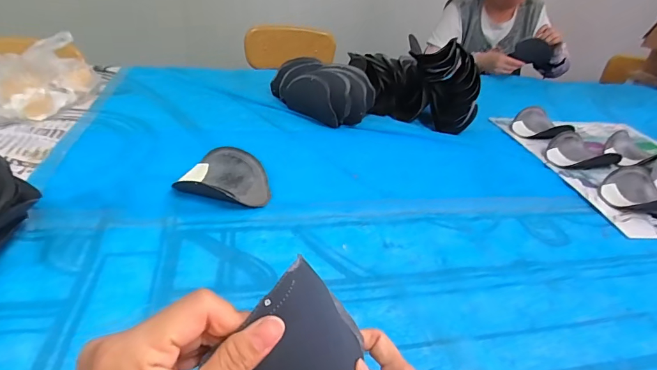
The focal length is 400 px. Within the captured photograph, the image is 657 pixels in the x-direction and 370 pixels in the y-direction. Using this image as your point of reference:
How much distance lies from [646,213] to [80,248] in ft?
2.956

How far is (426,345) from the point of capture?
0.424m

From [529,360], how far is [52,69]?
1.005m

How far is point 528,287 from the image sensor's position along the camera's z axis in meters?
0.508

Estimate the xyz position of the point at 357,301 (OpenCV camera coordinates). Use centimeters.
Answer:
(3.3, 13.7, 46.2)

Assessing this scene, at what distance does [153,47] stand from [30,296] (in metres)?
2.376

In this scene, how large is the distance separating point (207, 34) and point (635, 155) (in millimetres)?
2284

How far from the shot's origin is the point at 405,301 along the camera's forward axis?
1.543ft

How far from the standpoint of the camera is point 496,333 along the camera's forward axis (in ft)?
1.461

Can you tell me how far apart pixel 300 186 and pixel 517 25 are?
1413 millimetres

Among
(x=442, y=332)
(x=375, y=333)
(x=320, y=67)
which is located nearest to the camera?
(x=375, y=333)

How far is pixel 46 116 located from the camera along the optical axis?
796 millimetres

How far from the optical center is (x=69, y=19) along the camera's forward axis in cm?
229.1

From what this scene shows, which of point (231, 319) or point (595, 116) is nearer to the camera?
point (231, 319)

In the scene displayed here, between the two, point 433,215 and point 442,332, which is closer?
point 442,332

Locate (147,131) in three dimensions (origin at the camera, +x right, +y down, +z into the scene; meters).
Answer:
(-0.358, -0.106, 0.783)

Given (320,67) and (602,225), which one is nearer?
(602,225)

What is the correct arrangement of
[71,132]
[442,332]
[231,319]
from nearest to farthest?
[231,319] → [442,332] → [71,132]

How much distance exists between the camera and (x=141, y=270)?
0.467 metres

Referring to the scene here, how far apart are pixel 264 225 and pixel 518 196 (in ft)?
1.491

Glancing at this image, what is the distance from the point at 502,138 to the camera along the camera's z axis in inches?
37.28

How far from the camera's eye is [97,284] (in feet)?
1.448

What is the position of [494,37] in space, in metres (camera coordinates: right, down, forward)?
(0.704, -0.626, 1.677)
